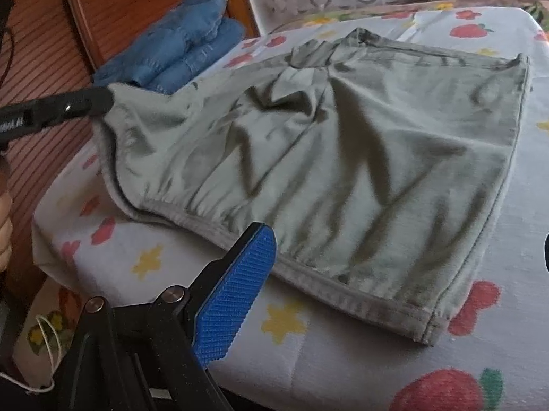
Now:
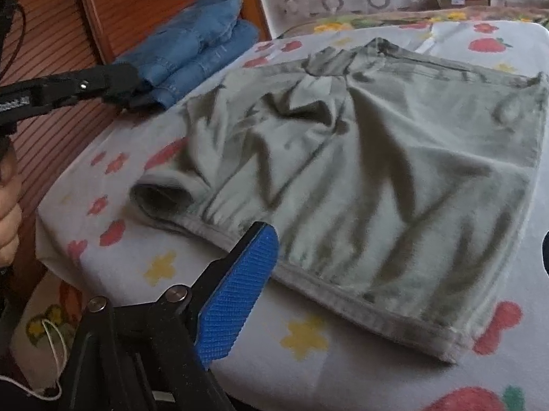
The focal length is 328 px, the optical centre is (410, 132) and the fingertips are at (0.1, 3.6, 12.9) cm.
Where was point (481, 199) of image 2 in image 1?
[457, 178]
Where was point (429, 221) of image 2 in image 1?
[403, 202]
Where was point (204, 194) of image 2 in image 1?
[189, 187]
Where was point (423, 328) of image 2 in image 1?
[397, 308]
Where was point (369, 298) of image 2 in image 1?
[344, 280]
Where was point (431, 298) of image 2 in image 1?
[406, 279]
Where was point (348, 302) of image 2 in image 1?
[324, 284]
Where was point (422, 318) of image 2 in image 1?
[396, 299]
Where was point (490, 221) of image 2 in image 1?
[465, 200]
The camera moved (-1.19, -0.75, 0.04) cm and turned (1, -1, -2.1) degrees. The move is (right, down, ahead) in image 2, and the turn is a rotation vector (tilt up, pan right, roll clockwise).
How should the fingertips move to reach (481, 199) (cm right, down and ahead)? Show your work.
In image 1: (457, 178)
Lens distortion: too large to triangulate
Depth by eye ≈ 17.6 cm
Right of the camera = (x - centre x) · depth / focal length = (481 - 410) · 17.6 / 328 = 3.8 cm
Down from the camera = (y - centre y) · depth / focal length = (199 - 132) · 17.6 / 328 = 3.6 cm
Offset = (right, down, depth) - fingertips = (3.8, 3.6, 17.6) - (0.1, 3.6, 12.9) = (3.7, 0.0, 4.7) cm
Between the fingers? no
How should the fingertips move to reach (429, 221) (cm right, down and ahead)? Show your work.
In image 1: (403, 202)
Lens distortion: small
Without the rotation = (403, 202) rotated by (-1, 1, 2.1) degrees = (406, 208)
Disparity in x = 406 - 429 = -23 px
Pixels from centre = 406 - 410 = -4 px
Depth = (focal length · move right - pixels from centre · move ahead) / disparity = (328 · (-1.19) - (-4) · 0.04) / (-23) = (-390.32 - (-0.16)) / (-23) = -390.16 / (-23) = 17.0 cm
Right of the camera ≈ 1.0 cm
Down from the camera ≈ 4.8 cm
Offset = (right, down, depth) - fingertips = (1.0, 4.8, 17.0) - (0.1, 3.6, 12.9) = (0.9, 1.2, 4.1) cm
Between the fingers? no
